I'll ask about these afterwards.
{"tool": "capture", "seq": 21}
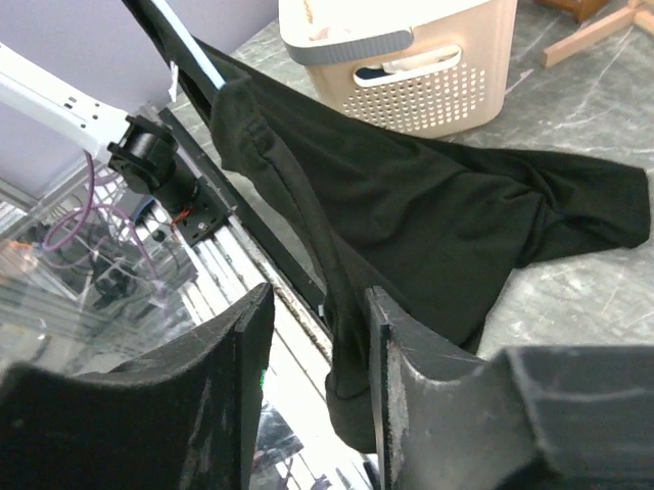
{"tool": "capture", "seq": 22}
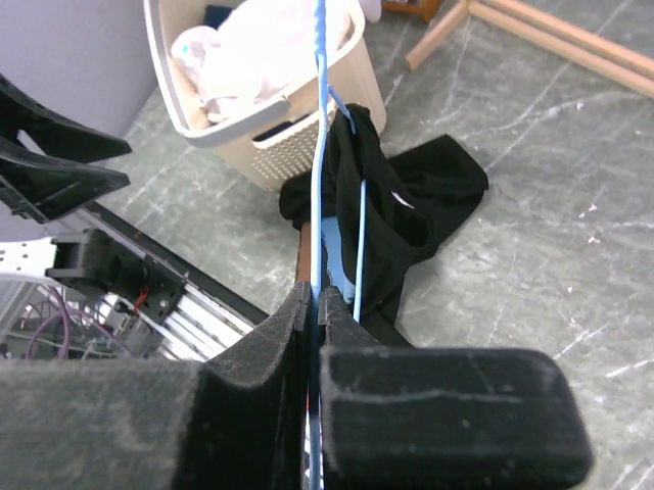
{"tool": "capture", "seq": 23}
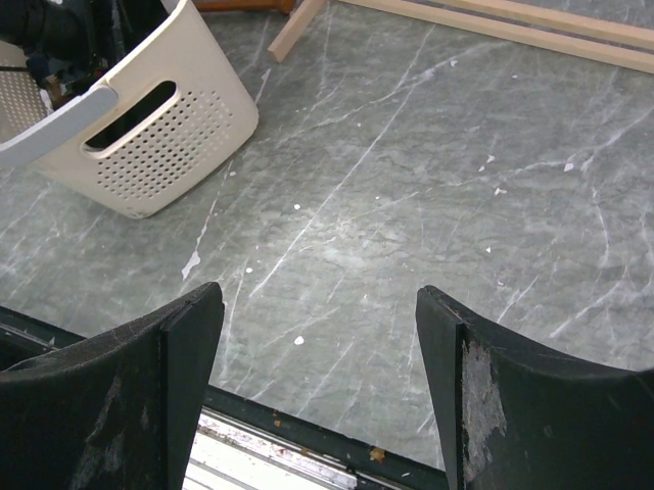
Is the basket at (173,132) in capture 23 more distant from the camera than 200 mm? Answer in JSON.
{"result": true}
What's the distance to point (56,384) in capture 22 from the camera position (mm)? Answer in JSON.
{"result_mm": 32}
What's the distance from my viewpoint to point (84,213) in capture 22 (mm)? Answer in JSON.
{"result_mm": 793}
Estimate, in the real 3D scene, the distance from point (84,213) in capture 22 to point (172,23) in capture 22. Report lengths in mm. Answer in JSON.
{"result_mm": 409}
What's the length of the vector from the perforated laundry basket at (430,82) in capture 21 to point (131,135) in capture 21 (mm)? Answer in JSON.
{"result_mm": 379}
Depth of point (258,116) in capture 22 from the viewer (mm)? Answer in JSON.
{"result_mm": 462}
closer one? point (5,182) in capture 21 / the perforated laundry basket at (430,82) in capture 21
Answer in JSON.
{"result": "perforated laundry basket at (430,82) in capture 21"}
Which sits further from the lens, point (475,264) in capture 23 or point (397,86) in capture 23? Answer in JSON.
{"result": "point (397,86) in capture 23"}
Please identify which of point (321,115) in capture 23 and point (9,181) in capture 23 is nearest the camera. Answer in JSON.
{"result": "point (321,115) in capture 23"}
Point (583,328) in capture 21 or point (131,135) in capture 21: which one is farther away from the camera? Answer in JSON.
{"result": "point (131,135) in capture 21"}
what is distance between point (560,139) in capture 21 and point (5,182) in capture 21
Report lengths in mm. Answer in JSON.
{"result_mm": 915}
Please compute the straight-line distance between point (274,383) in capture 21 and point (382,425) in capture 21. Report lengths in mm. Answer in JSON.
{"result_mm": 403}
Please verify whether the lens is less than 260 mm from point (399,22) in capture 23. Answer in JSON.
{"result": false}
